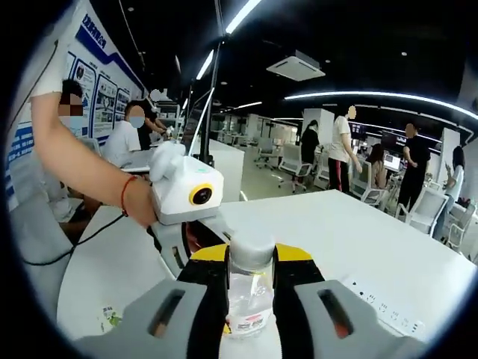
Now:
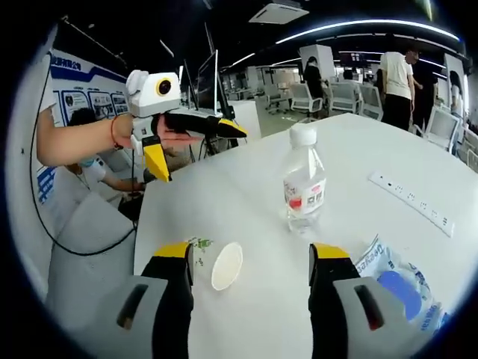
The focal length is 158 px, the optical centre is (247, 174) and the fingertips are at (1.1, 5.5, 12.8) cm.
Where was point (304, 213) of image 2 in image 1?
[233, 333]
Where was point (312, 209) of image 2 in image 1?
[245, 332]
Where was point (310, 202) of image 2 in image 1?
[242, 327]
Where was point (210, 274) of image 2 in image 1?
out of view
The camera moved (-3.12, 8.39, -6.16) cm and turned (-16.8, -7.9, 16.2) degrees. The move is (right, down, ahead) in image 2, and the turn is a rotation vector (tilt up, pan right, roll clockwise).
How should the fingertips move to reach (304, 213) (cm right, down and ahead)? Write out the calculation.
Match in image 1: (233, 333)
Lens distortion: too large to triangulate
Depth by eye ≈ 20.5 cm
Right of the camera ≈ 7.9 cm
Down from the camera ≈ 5.4 cm
From the fingertips = (right, down, depth) - fingertips = (7.9, 5.4, 20.5) - (1.1, 5.5, 12.8) = (6.8, -0.1, 7.7) cm
Between the fingers? no
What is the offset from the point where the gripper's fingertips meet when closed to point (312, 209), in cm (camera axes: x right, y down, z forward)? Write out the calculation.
Match in image 1: (245, 332)
Lens distortion: too large to triangulate
Depth by eye ≈ 20.1 cm
Right of the camera ≈ 8.9 cm
Down from the camera ≈ 4.9 cm
From the fingertips = (right, down, depth) - fingertips = (8.9, 4.9, 20.1) - (1.1, 5.5, 12.8) = (7.8, -0.6, 7.3) cm
Between the fingers? no
